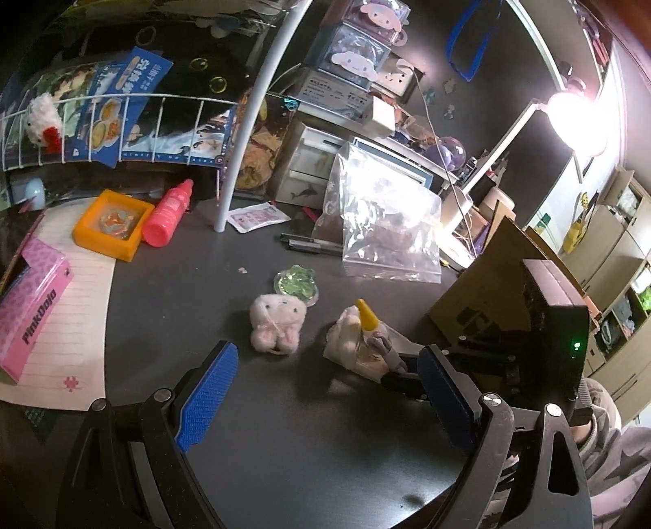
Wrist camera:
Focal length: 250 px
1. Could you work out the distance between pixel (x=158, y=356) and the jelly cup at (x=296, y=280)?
approx 14.6 centimeters
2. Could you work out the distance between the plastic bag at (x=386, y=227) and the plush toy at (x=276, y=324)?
approx 22.2 centimeters
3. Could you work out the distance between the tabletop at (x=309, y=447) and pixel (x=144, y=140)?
approx 29.7 centimeters
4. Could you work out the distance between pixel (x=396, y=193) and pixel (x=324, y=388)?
approx 28.7 centimeters
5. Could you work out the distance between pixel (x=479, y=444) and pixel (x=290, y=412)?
approx 14.0 centimeters
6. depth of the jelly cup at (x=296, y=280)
It's 24.5 centimeters away.
